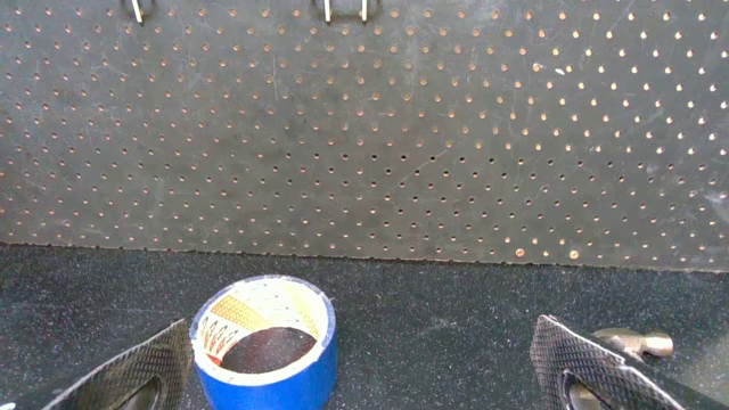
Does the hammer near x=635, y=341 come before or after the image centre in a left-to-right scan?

after

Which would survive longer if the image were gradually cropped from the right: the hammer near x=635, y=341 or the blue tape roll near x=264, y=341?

the blue tape roll

